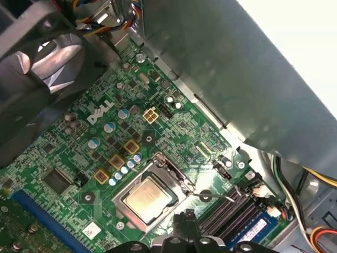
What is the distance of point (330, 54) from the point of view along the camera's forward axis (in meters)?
0.070

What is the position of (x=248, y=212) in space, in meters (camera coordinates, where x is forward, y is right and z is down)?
(0.214, 0.074, 0.079)

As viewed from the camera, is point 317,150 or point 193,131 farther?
point 193,131

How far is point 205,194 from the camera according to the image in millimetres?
218

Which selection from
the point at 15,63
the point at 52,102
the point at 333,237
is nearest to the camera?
the point at 15,63

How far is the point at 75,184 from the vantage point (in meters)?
0.206

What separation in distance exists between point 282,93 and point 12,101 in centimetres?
10.4

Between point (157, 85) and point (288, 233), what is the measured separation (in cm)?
19.7

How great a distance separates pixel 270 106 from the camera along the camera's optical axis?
0.340ft

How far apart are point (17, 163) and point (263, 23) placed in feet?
0.708

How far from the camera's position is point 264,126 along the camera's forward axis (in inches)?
5.22

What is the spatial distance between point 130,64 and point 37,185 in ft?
0.434

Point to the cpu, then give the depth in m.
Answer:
(150, 198), 0.207 m

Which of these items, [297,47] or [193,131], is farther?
[193,131]

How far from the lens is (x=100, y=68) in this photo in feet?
0.461

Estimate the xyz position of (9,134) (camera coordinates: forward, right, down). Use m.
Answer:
(0.114, -0.078, 0.004)

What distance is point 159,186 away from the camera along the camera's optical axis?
20.8 centimetres

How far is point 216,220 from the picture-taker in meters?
0.217
